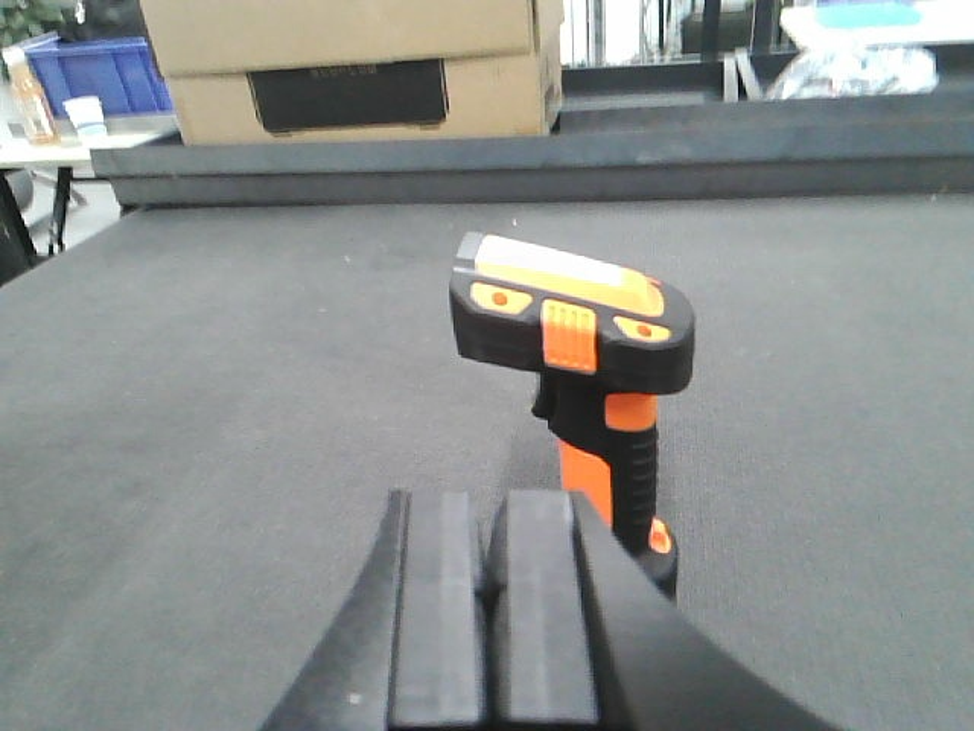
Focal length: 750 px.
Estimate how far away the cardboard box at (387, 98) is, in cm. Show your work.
True size ≈ 49.0 cm
Edges: (186, 140), (558, 63)
Apparent size = √((558 − 186)² + (140 − 63)²) = 380 px
Distance = focal length × true size ÷ apparent size = 750 × 49.0 ÷ 380 = 96.7 cm
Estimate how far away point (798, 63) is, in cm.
154.6
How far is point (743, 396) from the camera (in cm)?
52.0
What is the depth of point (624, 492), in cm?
34.2
